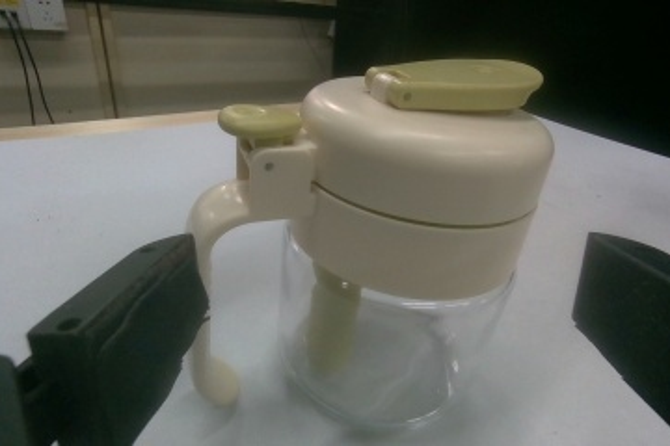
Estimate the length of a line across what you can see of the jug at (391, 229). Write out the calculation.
Real size ≈ 8.8 cm
Opposite edges: (232, 180), (513, 267)
Size in the image = sqrt((513 - 232)^2 + (267 - 180)^2) = 294 px
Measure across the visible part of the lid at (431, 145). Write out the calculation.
Real size ≈ 6.5 cm
Opposite edges: (318, 153), (550, 137)
Size in the image = sqrt((550 - 318)^2 + (153 - 137)^2) = 233 px
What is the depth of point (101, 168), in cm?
30.5
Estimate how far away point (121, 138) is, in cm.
35.5
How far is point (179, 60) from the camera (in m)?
1.40
